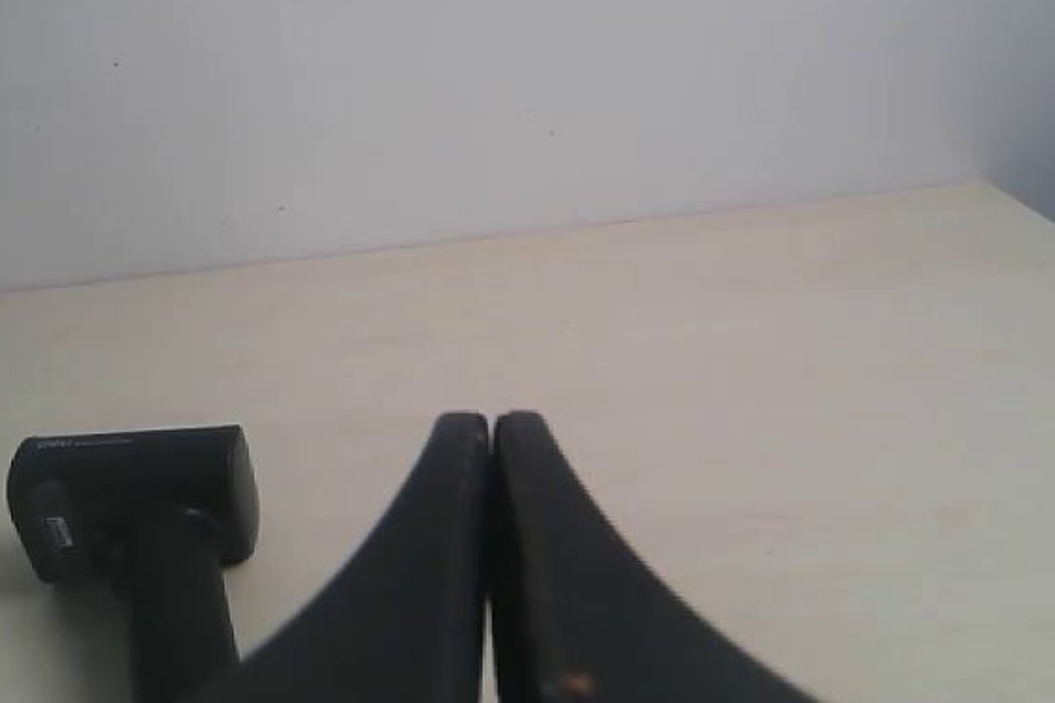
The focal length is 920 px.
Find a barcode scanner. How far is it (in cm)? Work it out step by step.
Location: (144, 511)
Opposite edges: (39, 576), (237, 564)
Size in pixels = sqrt((237 - 39)**2 + (576 - 564)**2) = 198 px
Real size ~ 8.5 cm
Distance from the camera = focal length * real size / size in pixels = 920 * 8.5 / 198 = 39.5 cm
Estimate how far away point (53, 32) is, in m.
0.638
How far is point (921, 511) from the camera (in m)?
0.412
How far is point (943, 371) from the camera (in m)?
0.506
